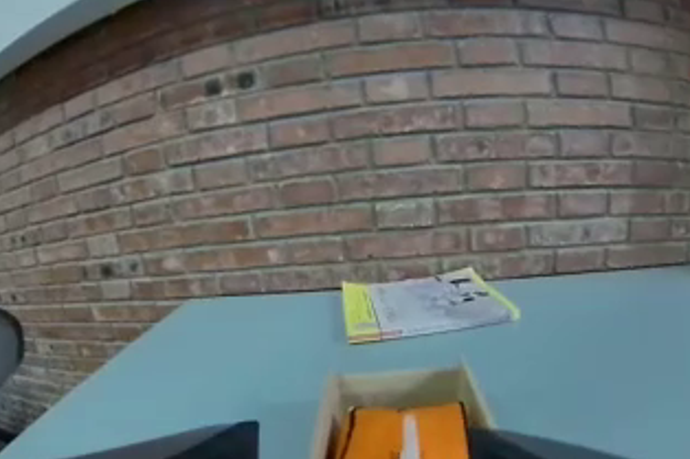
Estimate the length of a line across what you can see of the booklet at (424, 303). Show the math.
Physical size ~ 25.6 cm
Edge pixels: (346, 314), (498, 294)
Apparent size = sqrt((498 - 346)**2 + (314 - 294)**2) = 153 px
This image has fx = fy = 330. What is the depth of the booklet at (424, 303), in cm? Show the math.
Depth = focal length * physical size / apparent size = 330 * 25.6 / 153 = 55.2 cm
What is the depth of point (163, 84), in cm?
57.9
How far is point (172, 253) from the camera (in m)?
0.69
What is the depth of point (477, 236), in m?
0.63
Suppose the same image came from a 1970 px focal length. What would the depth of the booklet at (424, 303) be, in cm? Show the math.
Depth = focal length * physical size / apparent size = 1970 * 25.6 / 153 = 329.6 cm
